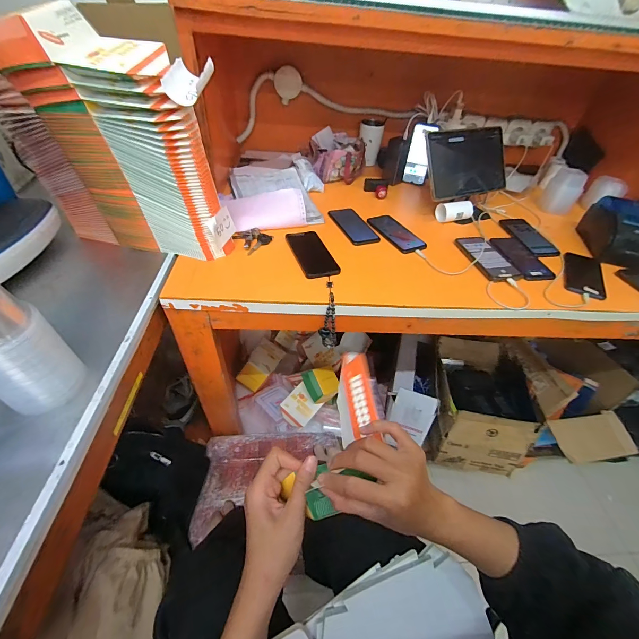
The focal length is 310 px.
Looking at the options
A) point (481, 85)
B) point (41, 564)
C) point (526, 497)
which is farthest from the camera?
point (526, 497)

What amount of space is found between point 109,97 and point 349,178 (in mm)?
682

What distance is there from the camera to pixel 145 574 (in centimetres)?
55.0

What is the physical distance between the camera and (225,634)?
0.882 ft

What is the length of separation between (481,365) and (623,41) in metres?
0.922

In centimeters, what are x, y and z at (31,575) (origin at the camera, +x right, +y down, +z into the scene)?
(-29.7, 26.4, 32.3)

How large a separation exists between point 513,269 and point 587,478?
3.319ft

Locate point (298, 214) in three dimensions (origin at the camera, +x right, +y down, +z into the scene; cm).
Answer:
(-5.2, -25.5, 75.9)

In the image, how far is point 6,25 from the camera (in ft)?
1.323

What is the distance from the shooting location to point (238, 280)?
64.2cm

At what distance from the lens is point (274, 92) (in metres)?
0.997

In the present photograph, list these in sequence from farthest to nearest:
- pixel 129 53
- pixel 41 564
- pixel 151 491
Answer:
pixel 151 491, pixel 129 53, pixel 41 564

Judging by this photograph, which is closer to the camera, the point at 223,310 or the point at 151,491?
the point at 223,310

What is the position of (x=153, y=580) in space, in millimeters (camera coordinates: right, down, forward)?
(-296, 465, 557)

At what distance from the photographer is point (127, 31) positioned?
0.775m

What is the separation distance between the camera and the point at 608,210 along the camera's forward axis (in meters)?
0.777

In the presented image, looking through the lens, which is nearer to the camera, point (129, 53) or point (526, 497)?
point (129, 53)

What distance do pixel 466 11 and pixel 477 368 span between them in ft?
3.371

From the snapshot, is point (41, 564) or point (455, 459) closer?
point (41, 564)

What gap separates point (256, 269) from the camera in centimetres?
66.7

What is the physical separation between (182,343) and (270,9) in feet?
2.156

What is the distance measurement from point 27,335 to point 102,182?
0.334 m

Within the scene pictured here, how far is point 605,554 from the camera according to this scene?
111.7cm
